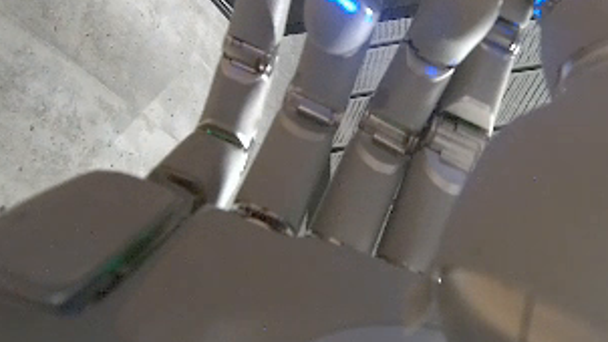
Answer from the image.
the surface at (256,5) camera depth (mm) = 116
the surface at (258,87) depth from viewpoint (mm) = 122
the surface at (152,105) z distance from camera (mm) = 878
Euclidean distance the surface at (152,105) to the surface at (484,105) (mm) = 840
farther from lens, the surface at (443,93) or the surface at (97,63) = surface at (97,63)
